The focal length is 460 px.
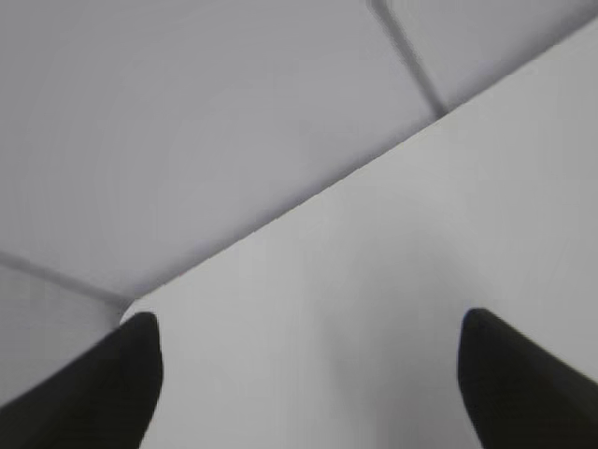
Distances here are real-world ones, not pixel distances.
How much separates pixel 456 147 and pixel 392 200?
6.3 centimetres

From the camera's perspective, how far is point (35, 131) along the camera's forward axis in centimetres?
31.9

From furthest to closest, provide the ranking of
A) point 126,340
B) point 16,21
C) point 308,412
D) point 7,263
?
1. point 7,263
2. point 308,412
3. point 16,21
4. point 126,340

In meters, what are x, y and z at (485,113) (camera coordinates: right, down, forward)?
(0.145, -0.074, 0.360)

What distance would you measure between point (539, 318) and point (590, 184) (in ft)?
0.306

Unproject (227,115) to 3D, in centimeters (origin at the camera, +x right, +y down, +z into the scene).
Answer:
(-5.4, -7.1, 34.6)

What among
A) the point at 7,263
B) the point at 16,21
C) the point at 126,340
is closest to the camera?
the point at 126,340

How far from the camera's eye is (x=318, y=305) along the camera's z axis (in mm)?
354

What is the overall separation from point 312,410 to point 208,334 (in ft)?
0.404

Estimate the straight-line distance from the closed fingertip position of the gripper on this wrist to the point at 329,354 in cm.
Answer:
22.1

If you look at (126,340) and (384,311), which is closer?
(126,340)

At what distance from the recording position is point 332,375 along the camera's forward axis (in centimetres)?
32.0

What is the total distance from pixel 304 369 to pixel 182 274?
0.665 feet

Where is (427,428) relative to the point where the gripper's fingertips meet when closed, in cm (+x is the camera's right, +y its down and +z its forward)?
(7.3, 9.4, 15.3)

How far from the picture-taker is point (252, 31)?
0.980 ft

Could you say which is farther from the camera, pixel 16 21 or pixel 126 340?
pixel 16 21

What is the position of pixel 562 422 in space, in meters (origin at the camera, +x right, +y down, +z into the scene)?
(0.043, 0.035, 0.076)

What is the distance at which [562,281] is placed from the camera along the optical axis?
0.274 meters

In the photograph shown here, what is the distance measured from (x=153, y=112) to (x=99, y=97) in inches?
1.42

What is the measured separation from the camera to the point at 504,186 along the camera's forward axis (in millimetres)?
323

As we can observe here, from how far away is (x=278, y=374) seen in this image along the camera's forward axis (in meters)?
0.342

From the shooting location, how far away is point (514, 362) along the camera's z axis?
0.092 meters

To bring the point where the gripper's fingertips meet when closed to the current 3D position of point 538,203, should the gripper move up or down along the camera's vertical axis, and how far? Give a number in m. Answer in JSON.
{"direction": "up", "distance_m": 0.039}

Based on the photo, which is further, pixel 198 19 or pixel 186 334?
pixel 186 334

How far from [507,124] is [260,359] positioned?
10.19 inches

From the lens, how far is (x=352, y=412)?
0.300 meters

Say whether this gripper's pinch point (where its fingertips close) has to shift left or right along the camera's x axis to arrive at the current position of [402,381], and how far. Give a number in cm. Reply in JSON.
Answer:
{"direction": "right", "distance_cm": 6.3}
